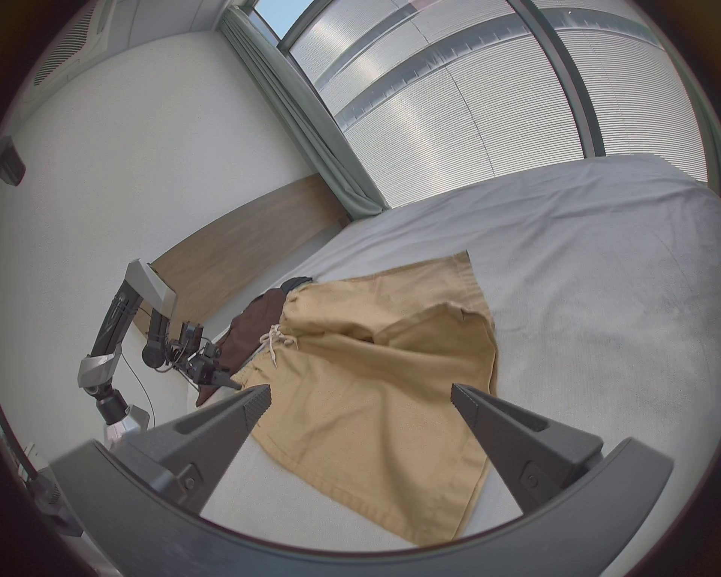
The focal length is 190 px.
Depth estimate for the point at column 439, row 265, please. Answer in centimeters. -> 36.8 centimeters
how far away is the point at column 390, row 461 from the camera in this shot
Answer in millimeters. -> 140 millimeters
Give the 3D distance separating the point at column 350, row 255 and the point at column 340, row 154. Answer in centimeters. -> 87.4 centimeters
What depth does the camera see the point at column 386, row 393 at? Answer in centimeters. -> 20.5 centimeters
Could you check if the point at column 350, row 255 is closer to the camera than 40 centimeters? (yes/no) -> no
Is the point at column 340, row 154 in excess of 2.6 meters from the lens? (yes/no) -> no
